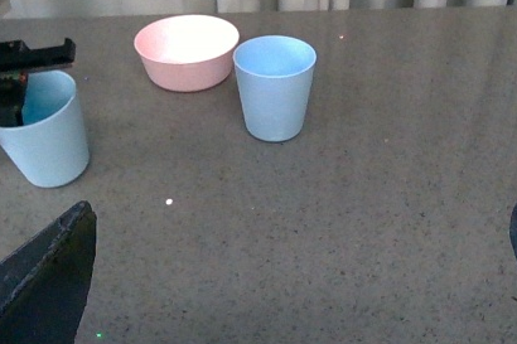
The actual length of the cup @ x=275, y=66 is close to 4.1in.
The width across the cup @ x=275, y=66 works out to 2.5in.
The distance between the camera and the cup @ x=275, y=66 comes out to 19.9in.
